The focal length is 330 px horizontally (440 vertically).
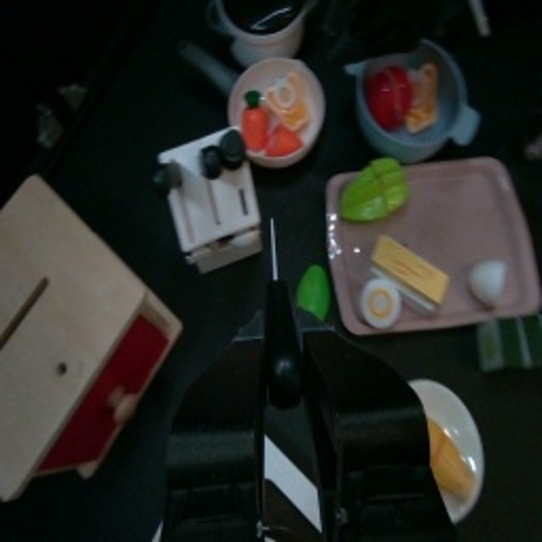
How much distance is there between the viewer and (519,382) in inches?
13.32

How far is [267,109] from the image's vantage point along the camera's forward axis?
39.9cm

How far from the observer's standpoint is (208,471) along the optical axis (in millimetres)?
70

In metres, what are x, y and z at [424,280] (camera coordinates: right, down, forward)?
(0.156, 0.005, 0.338)

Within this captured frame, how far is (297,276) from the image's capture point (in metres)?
0.37

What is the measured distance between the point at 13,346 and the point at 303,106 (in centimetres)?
34.1

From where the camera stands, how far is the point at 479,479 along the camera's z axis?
0.30m

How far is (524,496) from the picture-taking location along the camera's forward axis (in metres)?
0.32

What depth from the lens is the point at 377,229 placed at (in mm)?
377

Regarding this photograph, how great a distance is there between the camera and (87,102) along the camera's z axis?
44.1 cm

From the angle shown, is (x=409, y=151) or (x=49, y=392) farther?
(x=409, y=151)

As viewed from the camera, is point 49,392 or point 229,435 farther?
point 49,392

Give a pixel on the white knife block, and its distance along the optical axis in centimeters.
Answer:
[212, 191], 27.7 centimeters

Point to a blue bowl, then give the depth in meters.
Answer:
(403, 89), 0.378 meters

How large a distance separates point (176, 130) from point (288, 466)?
1.091 feet

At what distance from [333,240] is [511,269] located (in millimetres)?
195

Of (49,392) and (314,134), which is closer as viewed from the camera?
(49,392)

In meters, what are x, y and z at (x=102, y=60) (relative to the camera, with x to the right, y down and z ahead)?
(-0.234, -0.221, 0.454)

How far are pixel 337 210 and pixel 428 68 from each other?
0.17m
